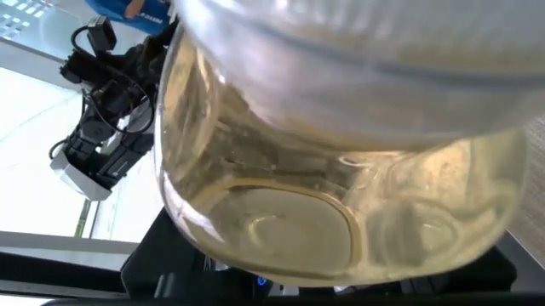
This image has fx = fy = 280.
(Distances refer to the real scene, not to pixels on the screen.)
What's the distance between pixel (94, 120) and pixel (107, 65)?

11.9 centimetres

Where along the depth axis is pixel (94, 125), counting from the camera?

55.9 centimetres

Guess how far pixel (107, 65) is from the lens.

50.2 centimetres

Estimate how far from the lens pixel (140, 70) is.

50.8 centimetres

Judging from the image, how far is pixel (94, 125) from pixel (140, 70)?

16.0 centimetres

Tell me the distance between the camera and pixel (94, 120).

55.2 centimetres

